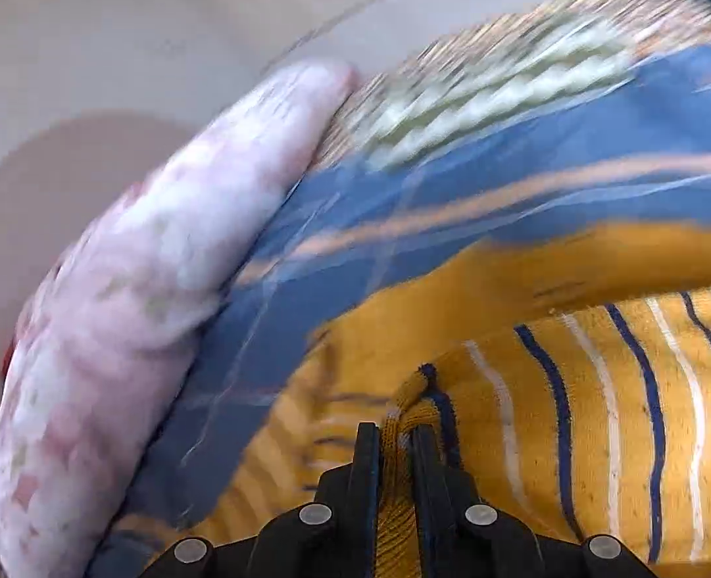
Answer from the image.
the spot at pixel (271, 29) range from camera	184.3 cm
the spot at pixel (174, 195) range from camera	58.3 cm
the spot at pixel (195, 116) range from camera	173.3 cm
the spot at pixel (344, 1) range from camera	165.3 cm
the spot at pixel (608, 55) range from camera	37.4 cm
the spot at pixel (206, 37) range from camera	183.2 cm
